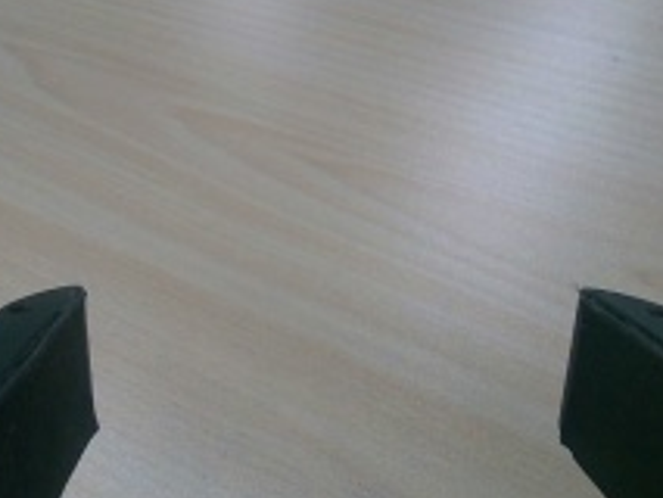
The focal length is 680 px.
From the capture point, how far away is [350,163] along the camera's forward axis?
0.208 metres

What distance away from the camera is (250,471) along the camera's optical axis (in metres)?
0.130

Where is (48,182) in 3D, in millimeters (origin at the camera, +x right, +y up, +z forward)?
(-83, 20, 192)

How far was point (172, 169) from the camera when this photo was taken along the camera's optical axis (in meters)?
0.200

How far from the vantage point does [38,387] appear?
0.247 ft

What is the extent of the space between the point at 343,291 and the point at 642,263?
0.079 metres

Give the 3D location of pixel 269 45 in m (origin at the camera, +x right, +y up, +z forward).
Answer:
(-0.024, 0.078, 0.262)

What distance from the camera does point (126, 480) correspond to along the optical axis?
12.6 centimetres

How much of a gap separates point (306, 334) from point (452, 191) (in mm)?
70

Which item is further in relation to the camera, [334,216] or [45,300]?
[334,216]

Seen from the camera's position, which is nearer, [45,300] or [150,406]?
[45,300]

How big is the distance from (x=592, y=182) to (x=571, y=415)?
0.123 m

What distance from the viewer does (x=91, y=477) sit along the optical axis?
125 mm

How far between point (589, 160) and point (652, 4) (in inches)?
5.20

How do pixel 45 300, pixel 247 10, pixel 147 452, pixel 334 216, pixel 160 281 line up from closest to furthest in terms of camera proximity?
pixel 45 300, pixel 147 452, pixel 160 281, pixel 334 216, pixel 247 10

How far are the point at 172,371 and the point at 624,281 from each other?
0.374 feet

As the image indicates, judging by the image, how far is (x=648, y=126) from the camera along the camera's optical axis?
9.19 inches

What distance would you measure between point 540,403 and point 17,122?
177mm

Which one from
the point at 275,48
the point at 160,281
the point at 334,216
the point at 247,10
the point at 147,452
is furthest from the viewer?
the point at 247,10

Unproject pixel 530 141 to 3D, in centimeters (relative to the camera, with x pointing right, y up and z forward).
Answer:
(6.2, 3.4, 22.3)

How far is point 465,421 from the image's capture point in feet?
0.468

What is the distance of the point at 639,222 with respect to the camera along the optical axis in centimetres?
19.6

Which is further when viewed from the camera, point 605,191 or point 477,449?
point 605,191
